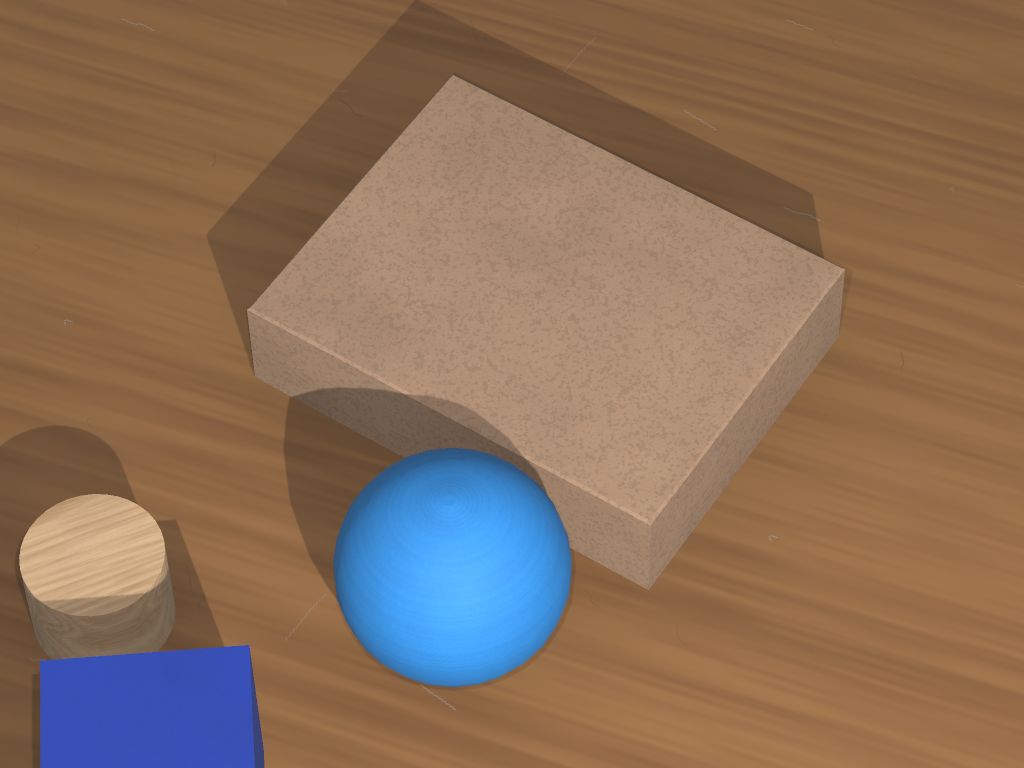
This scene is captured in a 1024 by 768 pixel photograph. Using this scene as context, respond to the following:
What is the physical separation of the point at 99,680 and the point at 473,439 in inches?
5.51

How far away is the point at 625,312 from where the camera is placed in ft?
3.49

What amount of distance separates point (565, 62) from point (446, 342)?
0.15 meters

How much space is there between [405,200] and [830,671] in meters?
0.19

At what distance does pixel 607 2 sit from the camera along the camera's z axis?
1181 mm

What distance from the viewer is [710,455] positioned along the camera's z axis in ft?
3.41

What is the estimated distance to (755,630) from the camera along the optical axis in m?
1.04

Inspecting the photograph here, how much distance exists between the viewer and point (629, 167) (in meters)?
1.09

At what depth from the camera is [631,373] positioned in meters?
1.05

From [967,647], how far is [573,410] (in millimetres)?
132

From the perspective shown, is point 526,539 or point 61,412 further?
point 61,412

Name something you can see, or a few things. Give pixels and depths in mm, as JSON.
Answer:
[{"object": "box", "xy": [549, 322], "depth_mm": 1061}, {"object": "ball", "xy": [452, 567], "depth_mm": 981}]

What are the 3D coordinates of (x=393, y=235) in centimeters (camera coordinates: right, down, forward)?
(-3.5, -4.4, 108.1)

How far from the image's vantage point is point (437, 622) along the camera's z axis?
98.4cm

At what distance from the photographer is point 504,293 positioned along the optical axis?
3.503 feet

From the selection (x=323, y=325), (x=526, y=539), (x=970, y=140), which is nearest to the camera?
(x=526, y=539)

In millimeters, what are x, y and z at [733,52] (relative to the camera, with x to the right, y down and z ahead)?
(71, -107, 1168)

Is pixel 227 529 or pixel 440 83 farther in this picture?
pixel 440 83
